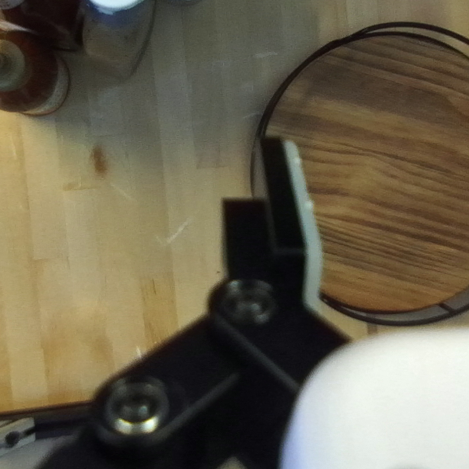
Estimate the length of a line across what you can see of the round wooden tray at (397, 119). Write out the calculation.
True size ≈ 22.9 cm
Edge pixels: (359, 37), (453, 297)
Size in the image = √((453 − 359)² + (297 − 37)²) = 276 px
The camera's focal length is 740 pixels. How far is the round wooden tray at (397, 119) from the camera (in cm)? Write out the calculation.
Depth = focal length × true size / size in the image = 740 × 22.9 / 276 = 61.4 cm
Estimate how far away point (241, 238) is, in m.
0.13
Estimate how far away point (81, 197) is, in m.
0.61
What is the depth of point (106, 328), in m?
0.62
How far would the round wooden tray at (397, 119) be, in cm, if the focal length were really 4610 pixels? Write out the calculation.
Depth = focal length × true size / size in the image = 4610 × 22.9 / 276 = 382.5 cm
